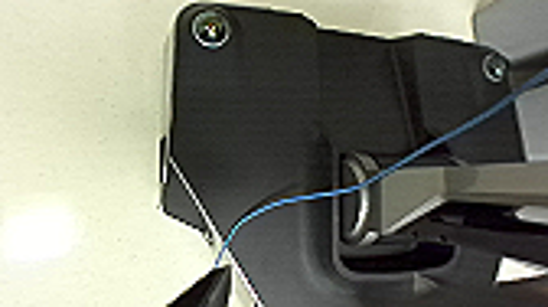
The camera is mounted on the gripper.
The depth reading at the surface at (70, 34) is 0.659 metres.
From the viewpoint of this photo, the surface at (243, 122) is 0.432 metres away.
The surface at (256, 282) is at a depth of 0.384 metres.
